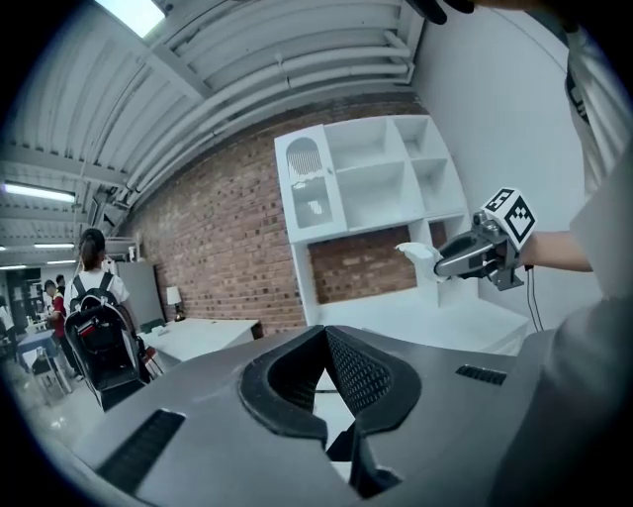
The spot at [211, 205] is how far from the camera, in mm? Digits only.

1178

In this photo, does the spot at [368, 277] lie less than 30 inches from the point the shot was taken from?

No

